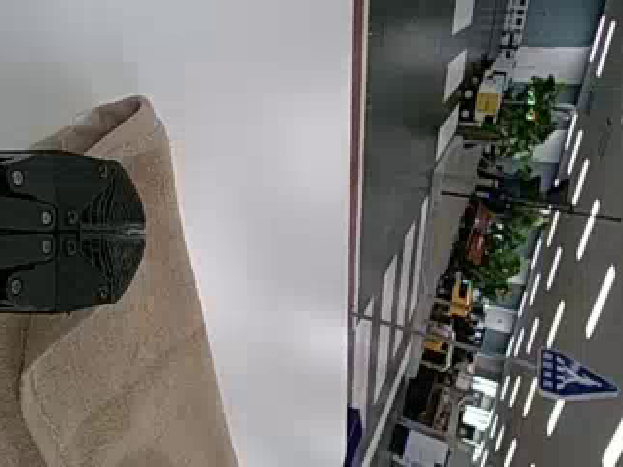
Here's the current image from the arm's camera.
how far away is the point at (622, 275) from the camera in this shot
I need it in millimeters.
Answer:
5910 mm
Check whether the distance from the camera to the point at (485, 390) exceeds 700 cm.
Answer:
yep
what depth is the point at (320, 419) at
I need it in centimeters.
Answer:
79.6 cm
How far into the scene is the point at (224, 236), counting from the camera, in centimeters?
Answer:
40.3 cm
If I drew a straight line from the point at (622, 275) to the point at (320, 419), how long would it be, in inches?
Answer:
259.9 in
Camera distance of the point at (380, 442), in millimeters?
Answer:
7568 mm
